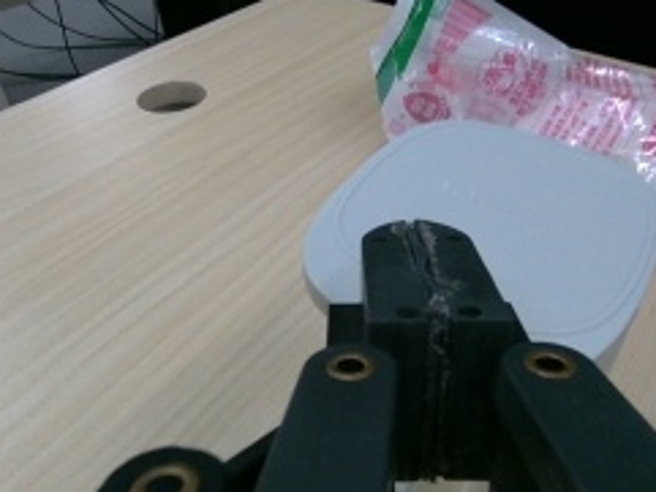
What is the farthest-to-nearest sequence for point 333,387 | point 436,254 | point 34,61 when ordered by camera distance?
point 34,61 → point 436,254 → point 333,387

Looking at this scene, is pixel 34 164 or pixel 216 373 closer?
pixel 216 373

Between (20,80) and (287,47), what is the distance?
67.57 inches

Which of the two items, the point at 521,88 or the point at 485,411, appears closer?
the point at 485,411

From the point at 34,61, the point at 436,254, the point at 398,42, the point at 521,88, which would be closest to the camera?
the point at 436,254

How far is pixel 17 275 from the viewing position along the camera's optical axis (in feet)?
0.97

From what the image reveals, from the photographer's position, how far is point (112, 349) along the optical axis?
0.26 meters

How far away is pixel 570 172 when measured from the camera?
166 millimetres

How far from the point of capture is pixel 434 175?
16.6cm

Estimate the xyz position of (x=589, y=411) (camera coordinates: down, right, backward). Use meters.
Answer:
(0.018, 0.028, -0.062)

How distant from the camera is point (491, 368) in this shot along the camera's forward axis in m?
0.08

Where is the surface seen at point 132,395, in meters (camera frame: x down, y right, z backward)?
(0.059, -0.077, -0.241)

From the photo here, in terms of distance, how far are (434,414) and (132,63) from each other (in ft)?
1.54

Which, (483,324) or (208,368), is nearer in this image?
(483,324)

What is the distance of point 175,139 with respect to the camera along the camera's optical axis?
1.274ft

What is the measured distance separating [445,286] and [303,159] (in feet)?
0.93

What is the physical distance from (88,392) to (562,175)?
196 mm

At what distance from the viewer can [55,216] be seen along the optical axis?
1.085ft

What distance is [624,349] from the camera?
24.8cm

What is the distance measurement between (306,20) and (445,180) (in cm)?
42.8

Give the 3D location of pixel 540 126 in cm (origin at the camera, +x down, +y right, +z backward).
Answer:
(-6.3, 11.2, -30.2)

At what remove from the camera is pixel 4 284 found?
0.957ft

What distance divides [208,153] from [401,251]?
28.3cm
